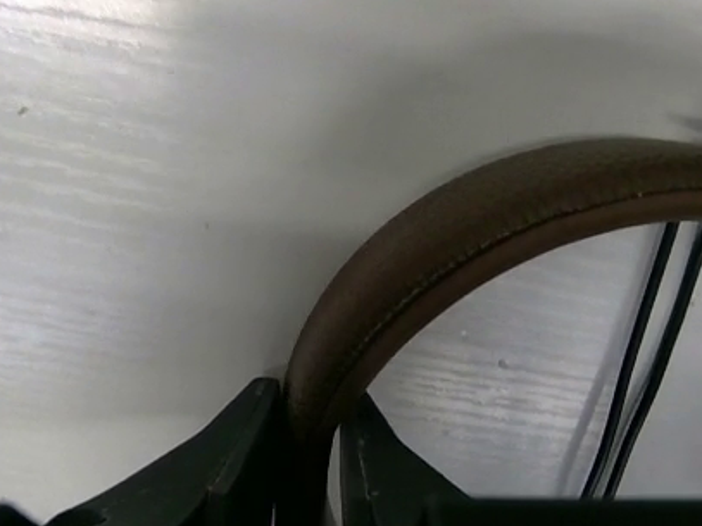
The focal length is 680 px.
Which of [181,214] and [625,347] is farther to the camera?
[625,347]

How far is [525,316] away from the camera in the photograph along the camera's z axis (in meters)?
0.152

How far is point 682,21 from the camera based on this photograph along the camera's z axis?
5.44 inches

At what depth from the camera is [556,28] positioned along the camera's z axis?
135 millimetres

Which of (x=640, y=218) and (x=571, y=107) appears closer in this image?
(x=640, y=218)

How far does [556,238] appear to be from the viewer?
0.110 m

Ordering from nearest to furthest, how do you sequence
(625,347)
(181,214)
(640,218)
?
(640,218), (181,214), (625,347)

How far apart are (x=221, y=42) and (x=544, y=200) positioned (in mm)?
65

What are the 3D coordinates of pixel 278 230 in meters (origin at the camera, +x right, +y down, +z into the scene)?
(-0.015, -0.006, 0.138)

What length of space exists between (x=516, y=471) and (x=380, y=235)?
74 millimetres

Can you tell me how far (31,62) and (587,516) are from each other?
124mm

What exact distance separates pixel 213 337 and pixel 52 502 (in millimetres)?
55

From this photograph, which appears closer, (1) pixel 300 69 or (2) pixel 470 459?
(1) pixel 300 69

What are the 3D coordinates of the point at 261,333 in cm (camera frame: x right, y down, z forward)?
(-1.9, 1.5, 14.4)

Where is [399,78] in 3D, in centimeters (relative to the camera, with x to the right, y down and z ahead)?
(0.9, -3.5, 13.3)

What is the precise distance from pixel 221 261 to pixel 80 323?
0.032 m

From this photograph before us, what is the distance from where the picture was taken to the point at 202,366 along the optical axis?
5.68 inches

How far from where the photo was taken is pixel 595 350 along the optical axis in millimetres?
157

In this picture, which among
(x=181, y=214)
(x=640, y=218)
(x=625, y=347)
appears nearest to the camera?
(x=640, y=218)

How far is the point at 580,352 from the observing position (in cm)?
15.6

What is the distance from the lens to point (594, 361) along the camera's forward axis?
157mm

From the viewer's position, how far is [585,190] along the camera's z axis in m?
0.109

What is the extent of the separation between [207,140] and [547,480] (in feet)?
0.373
